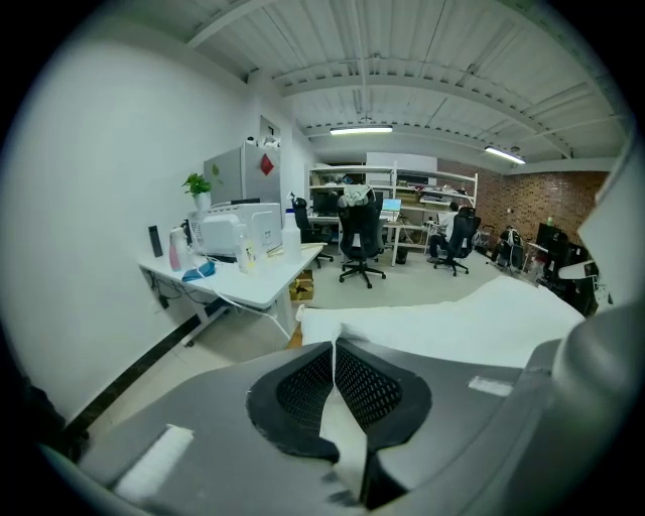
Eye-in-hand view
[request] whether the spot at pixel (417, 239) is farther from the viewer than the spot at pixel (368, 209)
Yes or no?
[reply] Yes
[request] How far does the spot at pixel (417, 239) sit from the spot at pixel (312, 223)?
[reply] From the spot at pixel (312, 223) to the spot at pixel (417, 239) it is 8.0 feet.
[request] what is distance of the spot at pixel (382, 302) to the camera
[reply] In camera coordinates, the spot at pixel (382, 302) has a depth of 5.3 feet.
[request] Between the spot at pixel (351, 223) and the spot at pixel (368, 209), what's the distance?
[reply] Measured in 3D, the distance from the spot at pixel (351, 223) to the spot at pixel (368, 209) is 0.9 feet.
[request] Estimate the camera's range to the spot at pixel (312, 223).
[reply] Along the camera's viewing axis, the spot at pixel (312, 223) is 10.6 feet out.
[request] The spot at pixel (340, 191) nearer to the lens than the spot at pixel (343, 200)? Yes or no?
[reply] No
